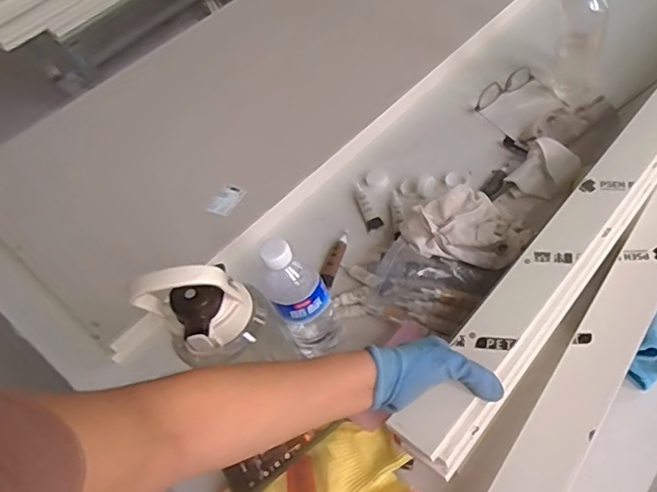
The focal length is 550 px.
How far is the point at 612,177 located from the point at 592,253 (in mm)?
119

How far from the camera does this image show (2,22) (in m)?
2.315

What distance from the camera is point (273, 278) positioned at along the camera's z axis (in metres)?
0.641

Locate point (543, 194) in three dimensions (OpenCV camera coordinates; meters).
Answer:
(0.342, -0.083, 0.840)

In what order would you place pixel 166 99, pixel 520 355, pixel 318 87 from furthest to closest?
pixel 318 87
pixel 166 99
pixel 520 355

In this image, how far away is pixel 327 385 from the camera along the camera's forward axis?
49.2 centimetres

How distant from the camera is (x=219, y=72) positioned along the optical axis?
148.7cm

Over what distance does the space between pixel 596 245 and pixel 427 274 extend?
22.1cm

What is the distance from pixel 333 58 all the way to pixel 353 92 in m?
0.114

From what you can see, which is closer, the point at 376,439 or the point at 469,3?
the point at 376,439

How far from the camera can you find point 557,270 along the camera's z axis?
61.0cm

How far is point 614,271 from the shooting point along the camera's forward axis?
652mm

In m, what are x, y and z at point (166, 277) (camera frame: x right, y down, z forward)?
(-0.141, 0.030, 0.529)

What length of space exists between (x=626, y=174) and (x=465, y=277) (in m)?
0.249

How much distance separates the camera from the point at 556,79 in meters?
1.057

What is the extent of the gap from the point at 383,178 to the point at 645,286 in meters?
0.464

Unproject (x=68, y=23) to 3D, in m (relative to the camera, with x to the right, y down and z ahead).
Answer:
(-0.980, -0.857, 2.392)

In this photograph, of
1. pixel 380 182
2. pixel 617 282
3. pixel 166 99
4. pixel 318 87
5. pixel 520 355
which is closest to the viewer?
pixel 520 355

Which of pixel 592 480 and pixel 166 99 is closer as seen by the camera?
pixel 592 480

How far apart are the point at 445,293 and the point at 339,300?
160 mm

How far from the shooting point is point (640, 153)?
0.685 m

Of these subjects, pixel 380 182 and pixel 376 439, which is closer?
pixel 376 439

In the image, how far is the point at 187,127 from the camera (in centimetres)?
150.6
